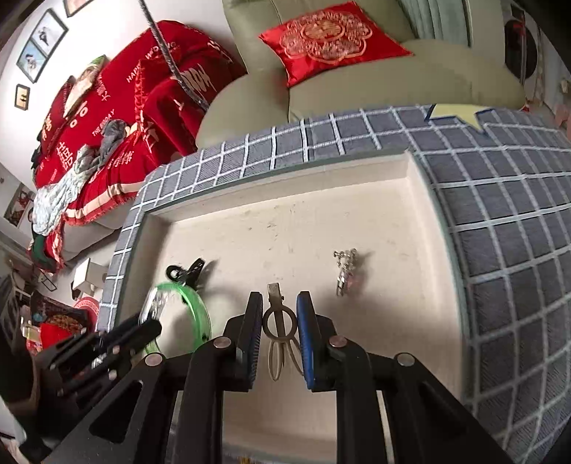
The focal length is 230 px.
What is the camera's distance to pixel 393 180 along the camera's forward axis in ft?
0.581

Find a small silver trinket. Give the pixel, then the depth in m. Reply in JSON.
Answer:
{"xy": [344, 269], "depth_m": 0.150}

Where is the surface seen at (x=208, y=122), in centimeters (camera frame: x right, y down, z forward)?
(-19.8, -29.1, 52.1)

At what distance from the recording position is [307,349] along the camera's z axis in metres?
0.073

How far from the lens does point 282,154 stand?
0.827ft

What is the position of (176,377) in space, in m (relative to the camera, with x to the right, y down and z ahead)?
(-0.036, 0.048, 0.058)

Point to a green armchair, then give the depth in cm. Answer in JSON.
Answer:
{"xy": [358, 80], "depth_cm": 45.1}

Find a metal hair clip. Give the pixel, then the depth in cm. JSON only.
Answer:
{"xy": [278, 325], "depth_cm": 12.1}

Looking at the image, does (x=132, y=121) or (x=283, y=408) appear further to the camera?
(x=132, y=121)

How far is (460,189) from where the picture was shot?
0.502ft

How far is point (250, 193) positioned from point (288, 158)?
69 mm

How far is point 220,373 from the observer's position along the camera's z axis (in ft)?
0.201

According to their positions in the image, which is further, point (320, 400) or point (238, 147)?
point (238, 147)

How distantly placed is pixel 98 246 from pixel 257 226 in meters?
1.957

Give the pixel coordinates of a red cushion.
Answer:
(327, 39)

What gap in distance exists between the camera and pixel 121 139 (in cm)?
100.0

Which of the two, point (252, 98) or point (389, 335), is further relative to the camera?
point (252, 98)

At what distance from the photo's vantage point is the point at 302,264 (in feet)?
0.557

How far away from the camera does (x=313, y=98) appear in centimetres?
48.5

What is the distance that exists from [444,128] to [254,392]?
0.316m

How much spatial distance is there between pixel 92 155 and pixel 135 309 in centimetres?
160.6
